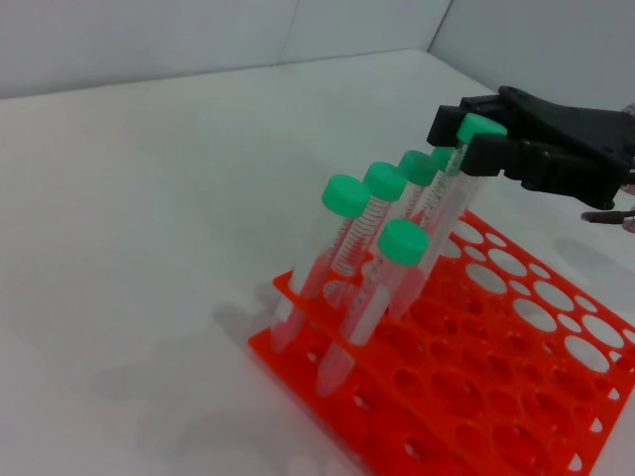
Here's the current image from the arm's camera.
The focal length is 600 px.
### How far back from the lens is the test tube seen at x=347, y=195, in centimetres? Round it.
27 cm

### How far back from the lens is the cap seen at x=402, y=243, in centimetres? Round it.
26 cm

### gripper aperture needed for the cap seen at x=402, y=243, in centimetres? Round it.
2 cm

